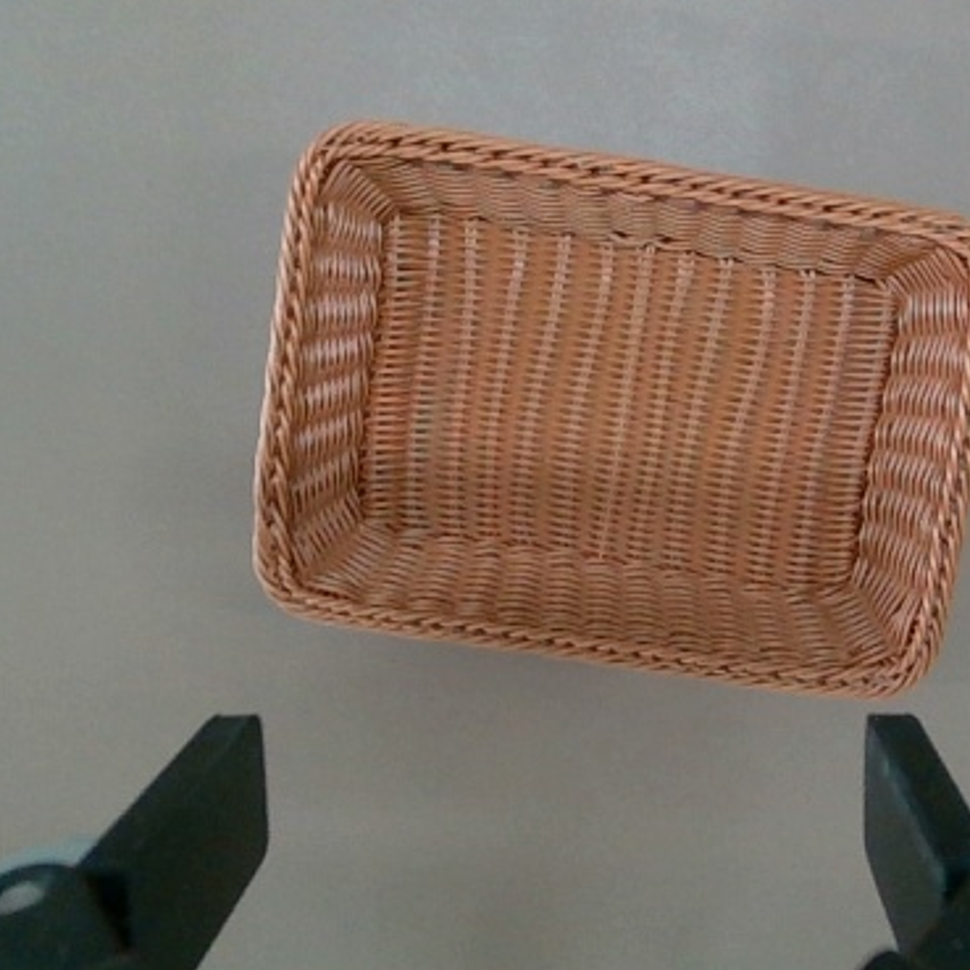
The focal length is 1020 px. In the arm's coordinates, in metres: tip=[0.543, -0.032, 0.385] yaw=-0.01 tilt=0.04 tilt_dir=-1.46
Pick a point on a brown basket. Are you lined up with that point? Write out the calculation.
Brown basket: pixel (608, 408)
Spot straight below the gripper: (609, 373)
Offset right in the picture ≈ -0.002 m
Offset up in the picture ≈ -0.020 m
Picture right, in the arm's axes = (cos(yaw), sin(yaw)) = (cos(-0.01), sin(-0.01)) = (1.000, -0.010)
Picture up, in the arm's axes = (-sin(yaw), cos(yaw)) = (0.010, 1.000)
Move = offset right × picture right + offset up × picture up = -0.002 × (1.000, -0.010) + (-0.020) × (0.010, 1.000) = (-0.002, -0.020) m
Target = tip + move = (0.543, -0.032) + (-0.002, -0.020) = (0.541, -0.052) m
Distance to move = √((-0.002)² + (-0.020)²) = 0.02010 m
Lined up (within 0.02 m)? 0.02010 ≥ 0.02, so no
